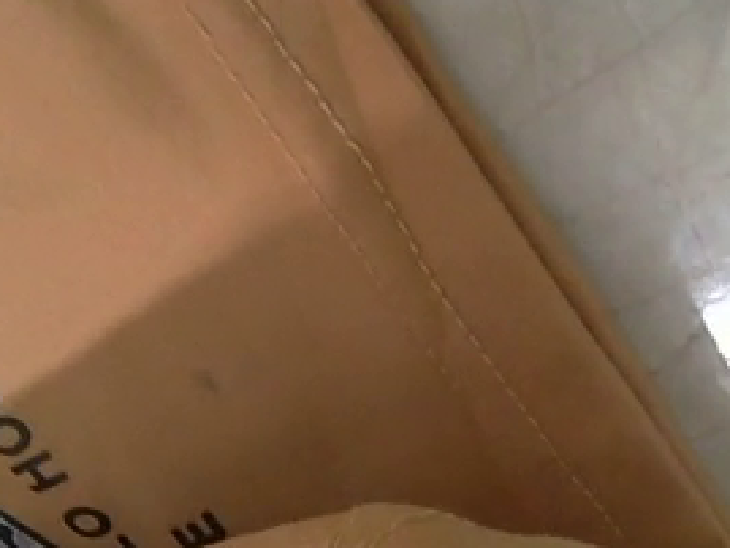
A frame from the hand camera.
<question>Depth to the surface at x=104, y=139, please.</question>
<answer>13.0 centimetres</answer>
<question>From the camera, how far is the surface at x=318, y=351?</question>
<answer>14.0 centimetres</answer>
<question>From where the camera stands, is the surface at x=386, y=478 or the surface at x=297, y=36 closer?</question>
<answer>the surface at x=297, y=36</answer>
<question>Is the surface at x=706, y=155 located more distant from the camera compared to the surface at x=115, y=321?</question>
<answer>no</answer>
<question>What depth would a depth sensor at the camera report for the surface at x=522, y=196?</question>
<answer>12.3 centimetres</answer>
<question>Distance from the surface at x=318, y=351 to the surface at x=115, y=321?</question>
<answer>2.8 centimetres</answer>
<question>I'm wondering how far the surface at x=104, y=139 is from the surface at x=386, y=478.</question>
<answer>5.8 centimetres</answer>
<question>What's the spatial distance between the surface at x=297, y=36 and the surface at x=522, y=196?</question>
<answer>3.1 centimetres</answer>
